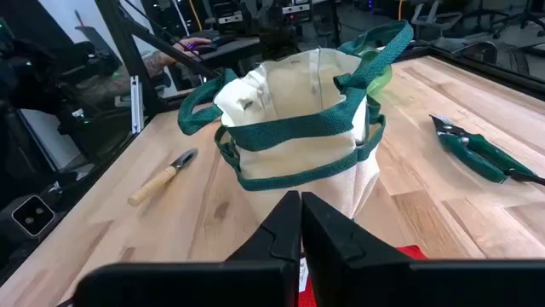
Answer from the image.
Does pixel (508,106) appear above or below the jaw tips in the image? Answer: Pixel (508,106) appears above the jaw tips in the image.
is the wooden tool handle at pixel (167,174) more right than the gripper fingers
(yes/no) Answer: no
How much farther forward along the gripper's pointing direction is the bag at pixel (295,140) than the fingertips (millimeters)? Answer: Something like 92 mm.
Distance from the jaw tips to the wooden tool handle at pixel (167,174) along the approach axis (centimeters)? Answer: 29.3 cm along the approach axis.
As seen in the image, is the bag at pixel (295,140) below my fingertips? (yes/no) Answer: No.
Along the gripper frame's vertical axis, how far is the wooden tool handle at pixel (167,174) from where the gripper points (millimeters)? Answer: It's 124 mm down in the gripper's frame.
